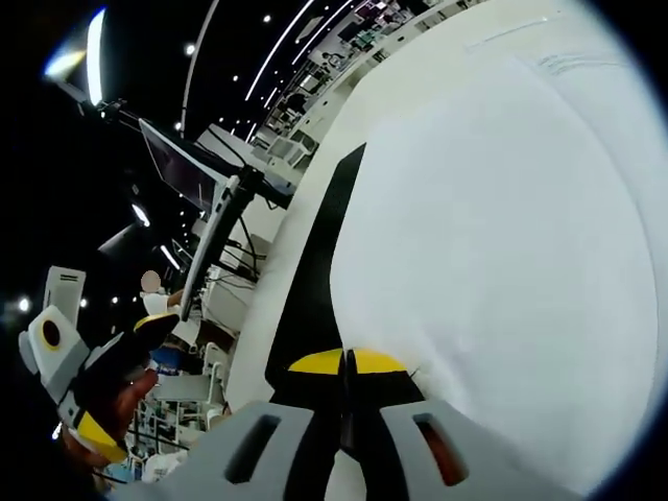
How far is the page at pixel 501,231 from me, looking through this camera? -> Depth: 8.1 centimetres.
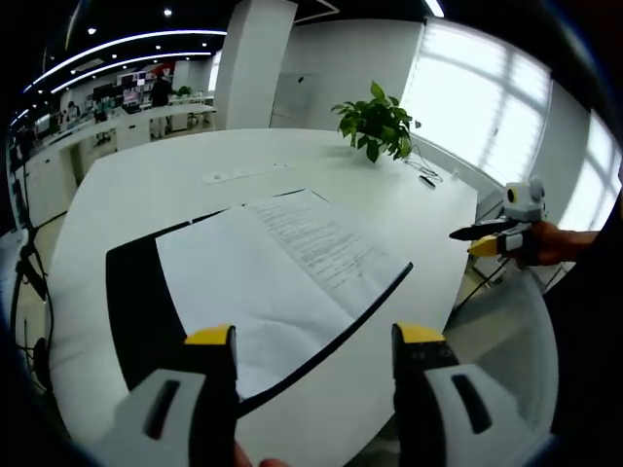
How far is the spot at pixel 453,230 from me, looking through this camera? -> Depth: 56.2 centimetres.
